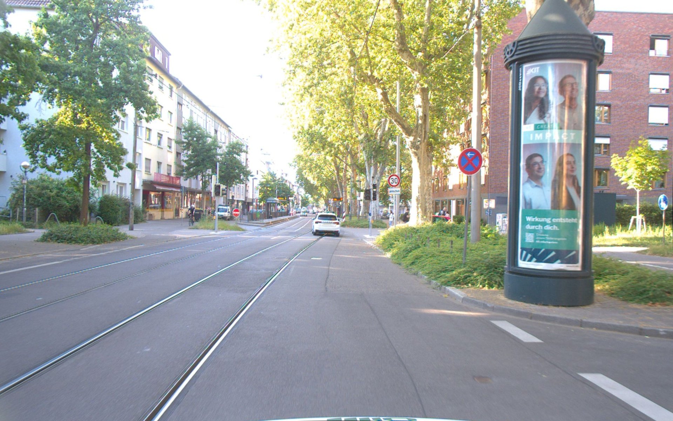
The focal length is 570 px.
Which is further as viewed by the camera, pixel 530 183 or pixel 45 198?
pixel 45 198

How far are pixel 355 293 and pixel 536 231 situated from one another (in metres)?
3.55

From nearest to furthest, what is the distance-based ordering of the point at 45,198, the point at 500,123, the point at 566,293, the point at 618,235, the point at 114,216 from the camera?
the point at 566,293
the point at 618,235
the point at 45,198
the point at 114,216
the point at 500,123

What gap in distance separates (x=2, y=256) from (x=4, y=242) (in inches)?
209

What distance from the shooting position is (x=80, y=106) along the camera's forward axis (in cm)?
2450

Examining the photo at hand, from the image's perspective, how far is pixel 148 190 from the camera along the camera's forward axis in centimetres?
5559

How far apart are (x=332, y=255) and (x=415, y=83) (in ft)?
40.5

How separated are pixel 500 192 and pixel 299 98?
29.3 metres

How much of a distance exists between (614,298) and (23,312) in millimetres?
9737

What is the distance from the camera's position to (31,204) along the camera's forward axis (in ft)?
113

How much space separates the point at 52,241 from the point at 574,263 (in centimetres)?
2170

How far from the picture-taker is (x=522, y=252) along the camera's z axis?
994cm

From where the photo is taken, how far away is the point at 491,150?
55.1 metres

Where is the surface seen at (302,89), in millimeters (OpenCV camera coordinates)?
(-1872, -5314, 26839)

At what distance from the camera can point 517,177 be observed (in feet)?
32.8

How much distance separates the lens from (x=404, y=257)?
18.7 meters

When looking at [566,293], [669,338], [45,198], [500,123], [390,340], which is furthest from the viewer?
[500,123]

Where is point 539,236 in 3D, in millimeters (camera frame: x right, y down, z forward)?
(3389, 486, 9704)

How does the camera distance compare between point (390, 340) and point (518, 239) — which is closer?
point (390, 340)

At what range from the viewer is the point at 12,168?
40.3m

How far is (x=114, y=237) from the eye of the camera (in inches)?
1024

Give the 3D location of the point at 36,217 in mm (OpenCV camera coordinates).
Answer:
(-18331, 597, 33932)

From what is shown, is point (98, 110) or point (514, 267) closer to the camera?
point (514, 267)
